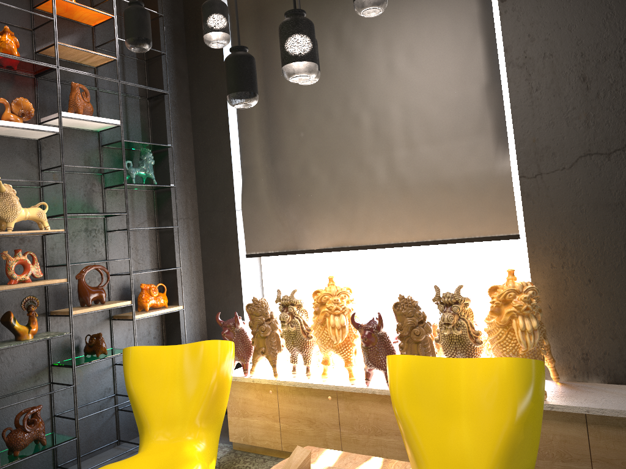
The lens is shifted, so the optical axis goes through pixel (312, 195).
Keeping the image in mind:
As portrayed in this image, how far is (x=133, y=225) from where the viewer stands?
4405 millimetres

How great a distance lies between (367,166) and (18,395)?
9.08 feet

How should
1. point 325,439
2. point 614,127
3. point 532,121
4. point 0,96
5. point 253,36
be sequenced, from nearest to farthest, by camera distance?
point 614,127 < point 532,121 < point 325,439 < point 0,96 < point 253,36

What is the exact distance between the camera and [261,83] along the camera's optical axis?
4429 millimetres

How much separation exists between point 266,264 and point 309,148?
119 cm

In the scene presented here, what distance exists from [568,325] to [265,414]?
6.43ft

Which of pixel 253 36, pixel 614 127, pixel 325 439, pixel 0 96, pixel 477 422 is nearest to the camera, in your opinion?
pixel 477 422

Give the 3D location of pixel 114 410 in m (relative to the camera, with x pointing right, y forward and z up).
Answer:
(-1.49, 4.06, -1.62)

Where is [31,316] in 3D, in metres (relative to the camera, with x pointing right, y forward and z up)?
(-1.80, 3.46, -0.78)

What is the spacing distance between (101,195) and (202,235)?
0.94 meters

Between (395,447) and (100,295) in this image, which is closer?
(395,447)

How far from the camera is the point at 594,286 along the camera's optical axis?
2.88m

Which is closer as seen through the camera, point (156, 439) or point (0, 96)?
point (156, 439)

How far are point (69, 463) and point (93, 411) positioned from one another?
35 centimetres

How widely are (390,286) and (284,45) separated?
268 centimetres

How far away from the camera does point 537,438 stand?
2097 mm

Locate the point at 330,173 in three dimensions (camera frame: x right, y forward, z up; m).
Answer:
(0.13, 4.03, 0.17)

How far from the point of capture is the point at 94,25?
4278mm

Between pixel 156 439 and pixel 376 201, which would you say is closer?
pixel 156 439

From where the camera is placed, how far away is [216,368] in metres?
3.04

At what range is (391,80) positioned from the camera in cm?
378

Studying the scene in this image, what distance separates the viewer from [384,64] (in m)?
3.81

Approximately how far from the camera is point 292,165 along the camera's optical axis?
4.20 m
